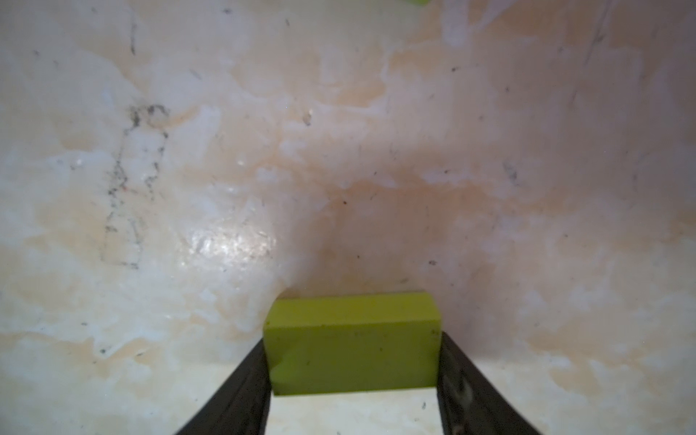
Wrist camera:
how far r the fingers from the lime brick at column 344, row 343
1.6 cm

